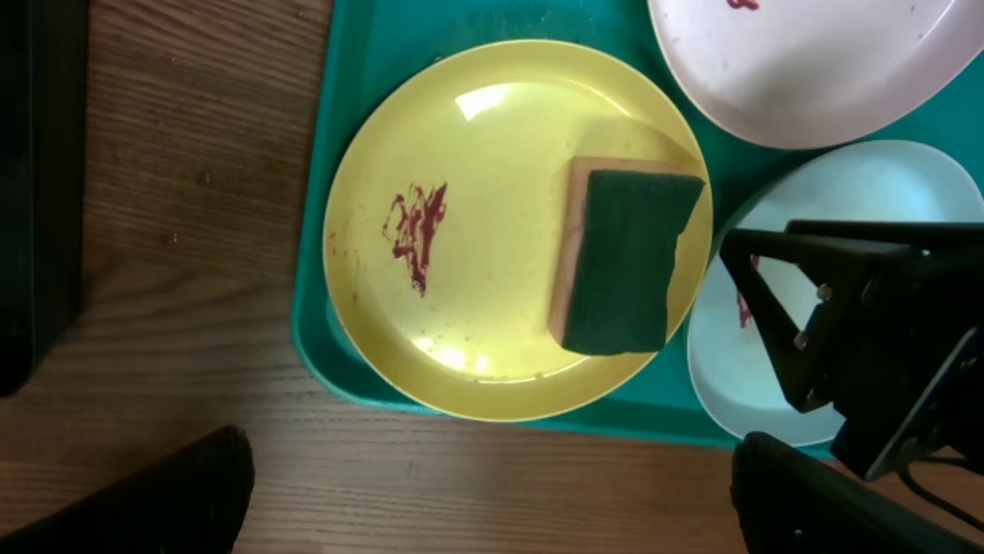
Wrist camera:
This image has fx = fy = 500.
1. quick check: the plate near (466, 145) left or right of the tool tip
The plate near (466, 145)? left.
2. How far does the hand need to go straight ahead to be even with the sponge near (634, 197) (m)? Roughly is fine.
Approximately 0.14 m.
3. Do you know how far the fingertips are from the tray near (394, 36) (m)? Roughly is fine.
0.19 m.
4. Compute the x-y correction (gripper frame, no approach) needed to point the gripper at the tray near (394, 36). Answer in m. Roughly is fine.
To center the tray near (394, 36) on the tool axis, the gripper moves 0.04 m to the left and 0.07 m up.
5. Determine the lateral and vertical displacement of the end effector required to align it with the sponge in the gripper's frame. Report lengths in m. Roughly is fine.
It needs 0.06 m to the right and 0.01 m up.
